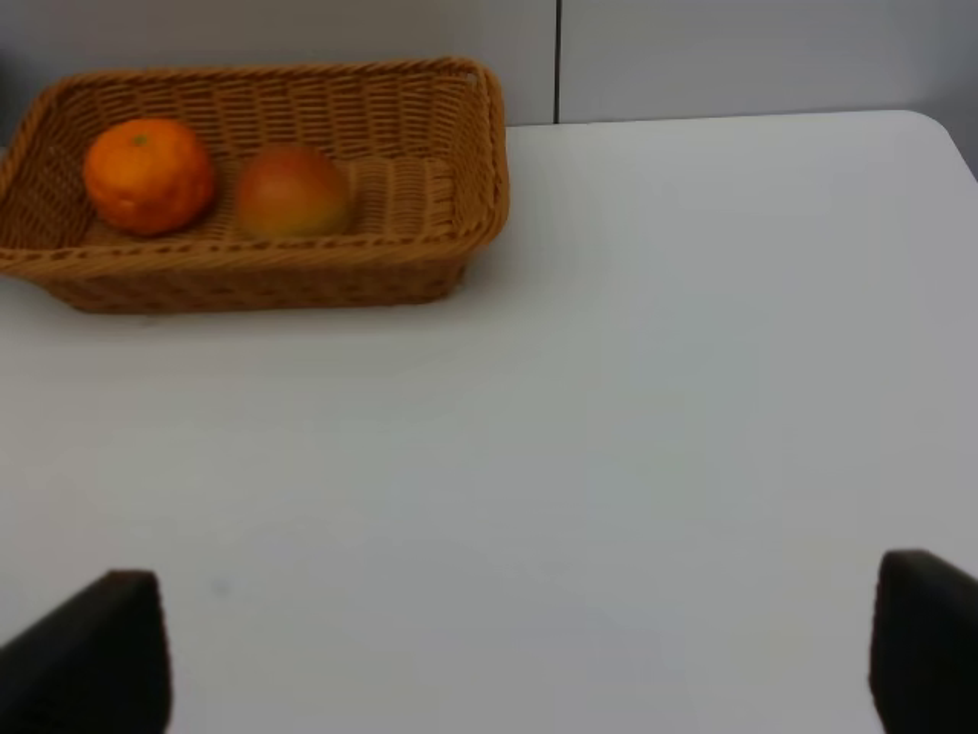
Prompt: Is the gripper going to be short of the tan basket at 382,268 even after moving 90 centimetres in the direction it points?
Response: nope

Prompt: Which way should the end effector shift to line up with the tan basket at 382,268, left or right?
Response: left

